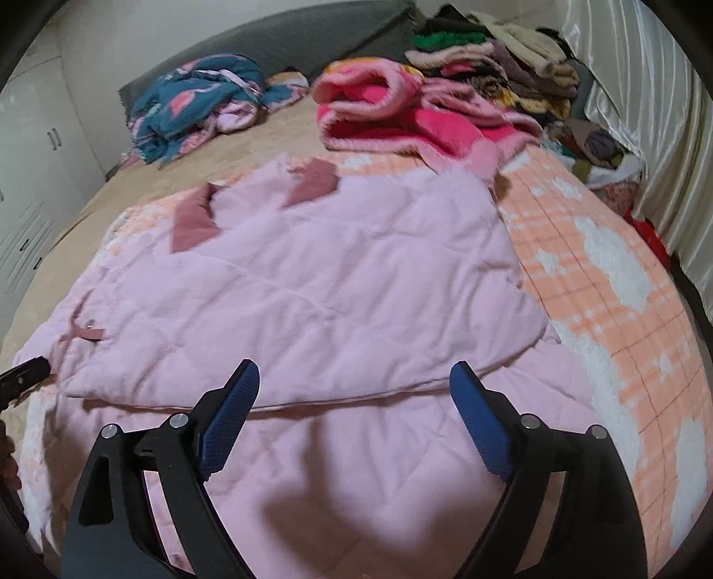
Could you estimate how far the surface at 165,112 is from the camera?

0.695 metres

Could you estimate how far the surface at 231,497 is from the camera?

0.114 metres

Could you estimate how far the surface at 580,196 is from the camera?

0.295 metres

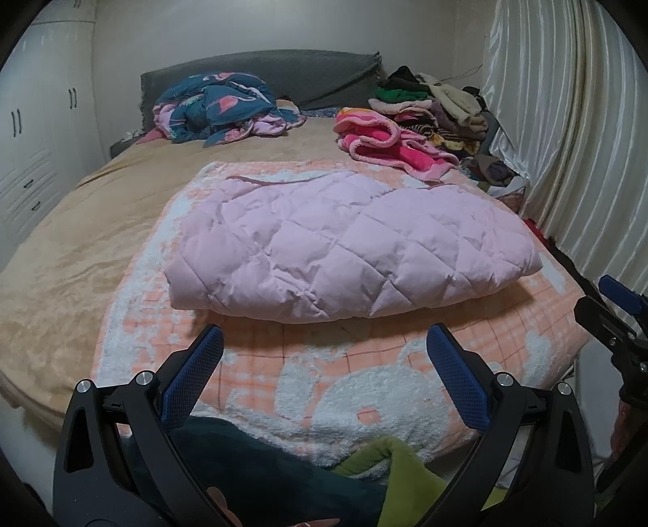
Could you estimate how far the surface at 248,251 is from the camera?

0.281 metres

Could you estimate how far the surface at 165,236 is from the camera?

0.448 metres

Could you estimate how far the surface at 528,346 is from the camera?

0.292 metres

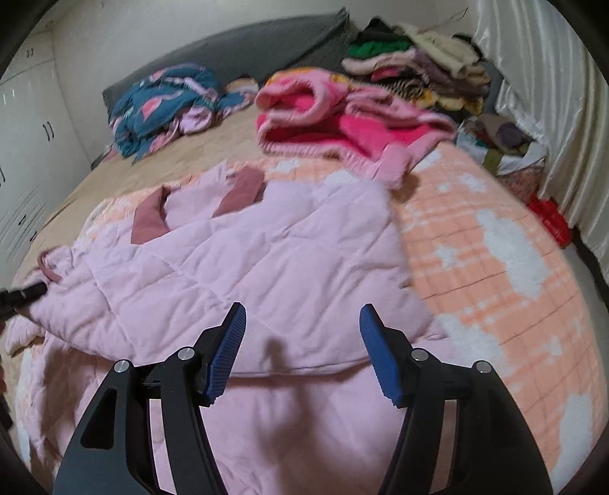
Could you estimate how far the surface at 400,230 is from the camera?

0.270 metres

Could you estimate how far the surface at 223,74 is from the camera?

1.293 metres

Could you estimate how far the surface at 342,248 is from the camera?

0.184 metres

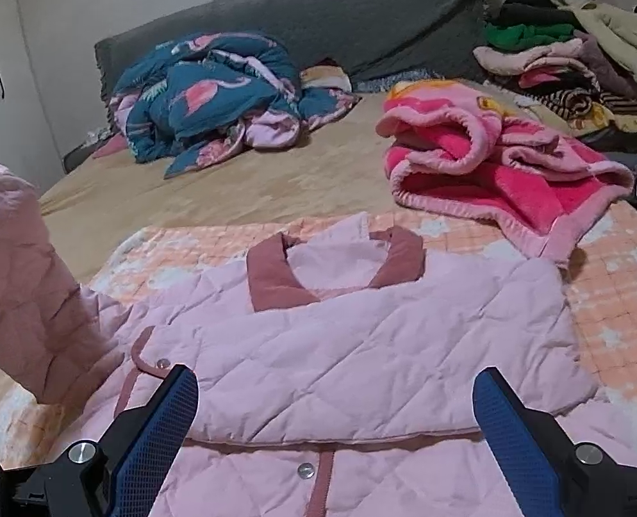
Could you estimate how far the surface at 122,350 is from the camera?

0.424 metres

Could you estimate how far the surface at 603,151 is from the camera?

1.218 metres

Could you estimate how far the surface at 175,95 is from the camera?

1.141 metres

